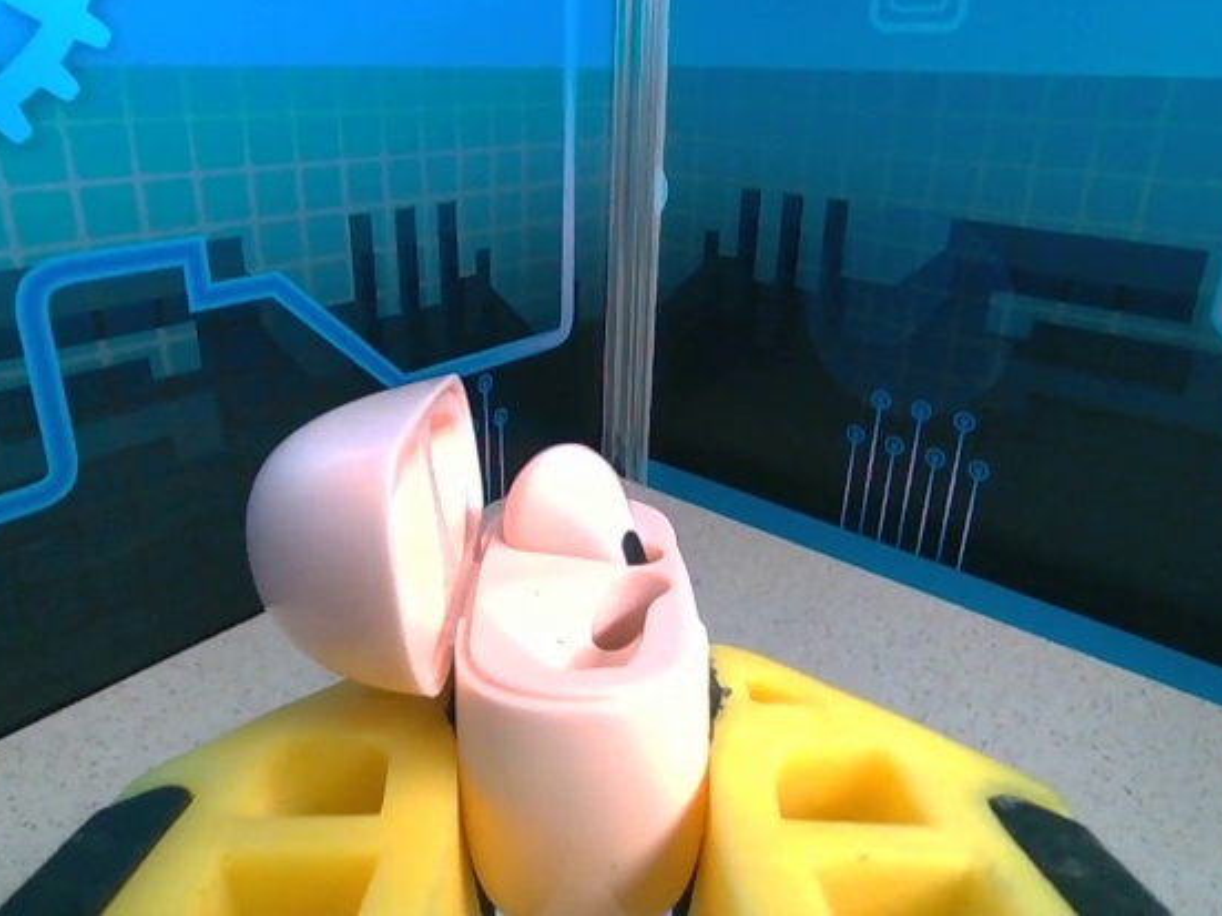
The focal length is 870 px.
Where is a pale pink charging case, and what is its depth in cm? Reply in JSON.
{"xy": [564, 728], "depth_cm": 5.9}
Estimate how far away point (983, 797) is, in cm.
6.1
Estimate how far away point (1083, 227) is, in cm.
62.8
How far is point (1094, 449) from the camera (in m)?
0.660
